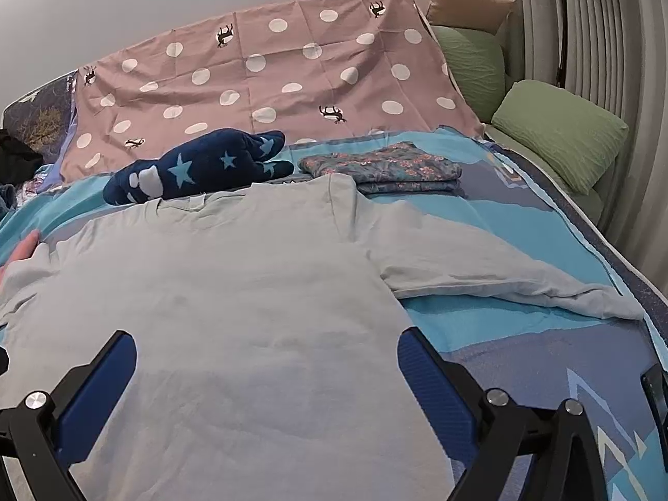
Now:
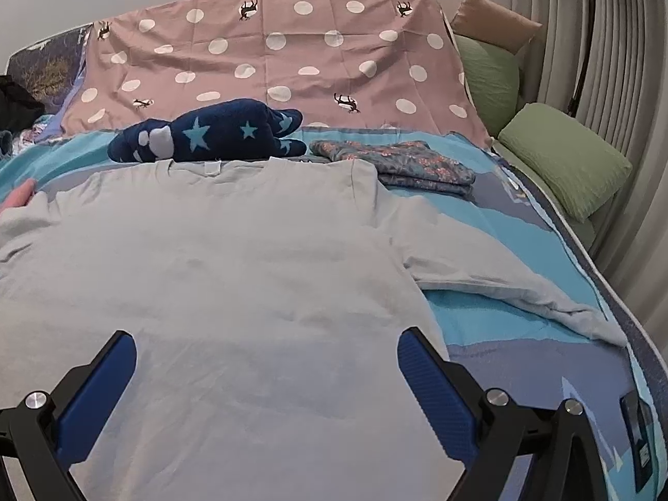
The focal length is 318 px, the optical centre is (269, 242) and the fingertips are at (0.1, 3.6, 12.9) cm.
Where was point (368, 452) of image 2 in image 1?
[343, 472]
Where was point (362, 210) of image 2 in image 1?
[340, 225]
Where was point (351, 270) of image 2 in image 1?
[326, 290]
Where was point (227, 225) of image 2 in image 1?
[209, 258]
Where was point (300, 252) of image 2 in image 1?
[277, 277]
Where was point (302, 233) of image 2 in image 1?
[280, 258]
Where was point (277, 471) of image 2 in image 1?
[252, 493]
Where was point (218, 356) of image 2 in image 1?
[196, 387]
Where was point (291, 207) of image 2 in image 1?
[270, 232]
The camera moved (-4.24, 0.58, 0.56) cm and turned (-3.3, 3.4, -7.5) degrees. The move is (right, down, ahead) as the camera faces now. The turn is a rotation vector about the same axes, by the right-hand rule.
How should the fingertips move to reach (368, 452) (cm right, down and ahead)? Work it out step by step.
Same point in image 1: (343, 472)
Lens distortion: too large to triangulate
Estimated depth ~ 15.0 cm
Right of the camera ~ 5.8 cm
Down from the camera ~ 12.4 cm
Offset = (right, down, depth) - fingertips = (5.8, 12.4, 15.0) - (0.1, 3.6, 12.9) = (5.7, 8.8, 2.1) cm
Would the fingertips close on that exact spot? no
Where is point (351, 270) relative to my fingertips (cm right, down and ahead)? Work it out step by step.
Same point in image 1: (326, 290)
Lens distortion: small
Without the rotation = (326, 290) rotated by (3.3, -3.4, 7.5) degrees = (301, 277)
Parallax in x = 301 - 351 = -50 px
Pixels from centre = 301 - 269 = 32 px
Depth = (focal length * move right - pixels from centre * move ahead) / parallax = (318 * (-4.24) - 32 * 0.56) / (-50) = (-1348.32 - 17.92) / (-50) = -1366.24 / (-50) = 27.3 cm
Right of the camera ~ 7.2 cm
Down from the camera ~ 2.5 cm
Offset = (right, down, depth) - fingertips = (7.2, 2.5, 27.3) - (0.1, 3.6, 12.9) = (7.1, -1.1, 14.4) cm
Would the fingertips close on that exact spot? no
